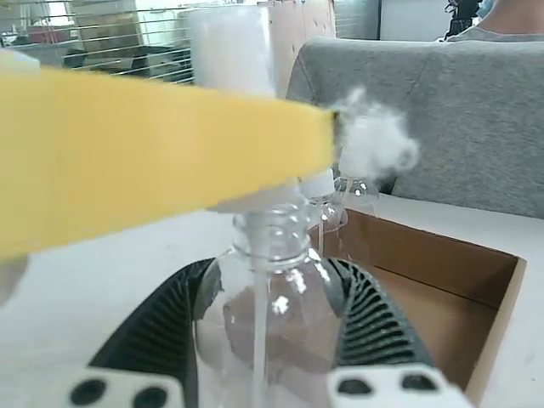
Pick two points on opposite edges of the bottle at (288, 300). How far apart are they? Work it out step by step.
Real size: about 4.0 cm
Opposite edges: (195, 300), (343, 300)
Apparent size = 343 - 195 = 148 px
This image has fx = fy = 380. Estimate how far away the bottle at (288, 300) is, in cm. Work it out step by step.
Depth = focal length * real size / apparent size = 380 * 4.0 / 148 = 10.3 cm
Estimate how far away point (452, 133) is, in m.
0.417
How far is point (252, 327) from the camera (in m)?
0.097
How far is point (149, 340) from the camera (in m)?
0.087
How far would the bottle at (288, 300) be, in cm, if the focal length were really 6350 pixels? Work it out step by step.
Depth = focal length * real size / apparent size = 6350 * 4.0 / 148 = 171.6 cm
